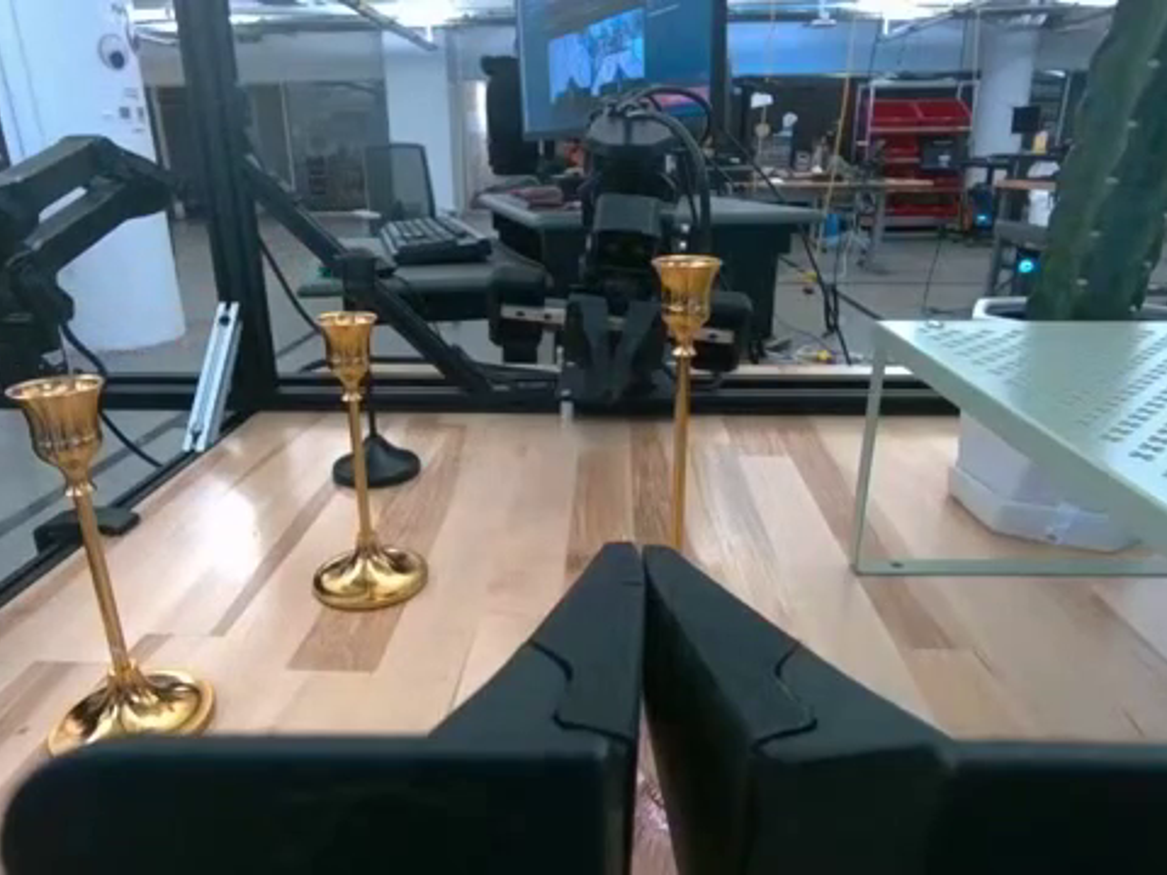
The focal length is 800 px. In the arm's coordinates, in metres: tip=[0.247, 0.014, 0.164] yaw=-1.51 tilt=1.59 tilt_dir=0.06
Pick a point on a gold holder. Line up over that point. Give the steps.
Gold holder: pixel (144, 703)
Spot straight below the gripper: below the picture
Offset right in the picture ≈ -0.202 m
Offset up in the picture ≈ 0.200 m
Picture right, in the arm's axes = (cos(yaw), sin(yaw)) = (cos(-1.51), sin(-1.51)) = (0.061, -0.998)
Picture up, in the arm's axes = (-sin(yaw), cos(yaw)) = (0.998, 0.061)
Move = offset right × picture right + offset up × picture up = -0.202 × (0.061, -0.998) + 0.200 × (0.998, 0.061) = (0.187, 0.214) m
Goal = tip + move = (0.247, 0.014) + (0.187, 0.214) = (0.434, 0.228) m
Length of the move = √(0.187² + 0.214²) = 0.284 m
Already lined up (within 0.02 m)? 0.284 ≥ 0.02, so no
